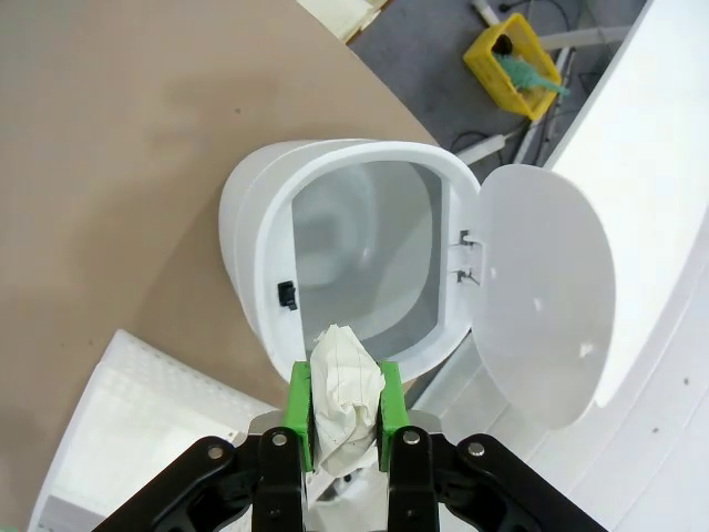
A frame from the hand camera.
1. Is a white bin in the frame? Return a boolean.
True
